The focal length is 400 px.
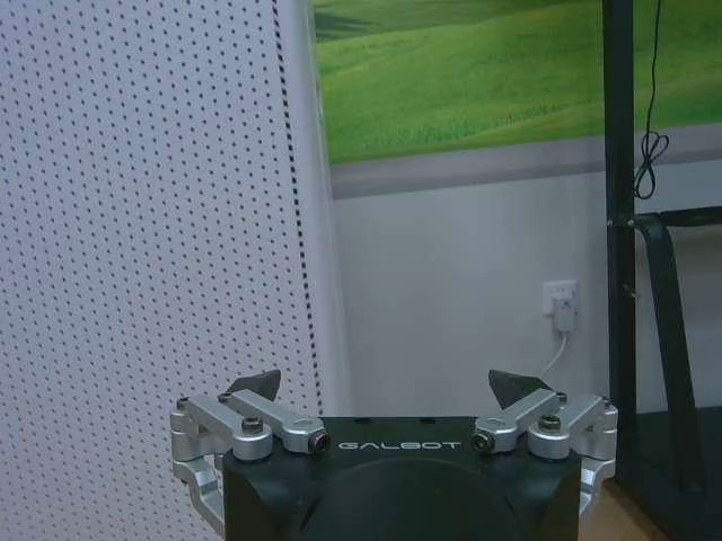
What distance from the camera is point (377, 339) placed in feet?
2.976

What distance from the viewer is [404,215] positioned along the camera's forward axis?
0.865 m

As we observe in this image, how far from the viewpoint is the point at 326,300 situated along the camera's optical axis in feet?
1.552

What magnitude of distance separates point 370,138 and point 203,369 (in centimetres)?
59.0

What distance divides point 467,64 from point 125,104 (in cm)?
67.2

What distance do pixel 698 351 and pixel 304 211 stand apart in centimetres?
96.3

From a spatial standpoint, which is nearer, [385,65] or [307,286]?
[307,286]

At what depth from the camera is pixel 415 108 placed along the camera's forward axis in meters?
0.833

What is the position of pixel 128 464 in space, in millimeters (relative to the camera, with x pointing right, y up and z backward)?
(-284, -244, -498)

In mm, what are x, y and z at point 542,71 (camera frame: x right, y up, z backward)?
(396, 420, -811)

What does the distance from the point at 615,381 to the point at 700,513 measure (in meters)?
0.238

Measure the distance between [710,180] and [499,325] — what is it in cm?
53.1

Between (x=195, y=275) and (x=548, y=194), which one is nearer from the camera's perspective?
(x=195, y=275)

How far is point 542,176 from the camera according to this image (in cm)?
84.0

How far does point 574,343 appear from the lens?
0.886 metres

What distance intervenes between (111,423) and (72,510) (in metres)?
0.135

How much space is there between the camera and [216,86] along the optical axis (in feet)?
1.396

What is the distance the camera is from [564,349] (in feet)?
2.915

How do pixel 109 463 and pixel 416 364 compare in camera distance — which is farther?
pixel 416 364

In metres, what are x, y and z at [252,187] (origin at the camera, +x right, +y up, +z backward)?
(-0.112, 0.097, -0.445)

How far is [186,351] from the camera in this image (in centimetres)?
47.7
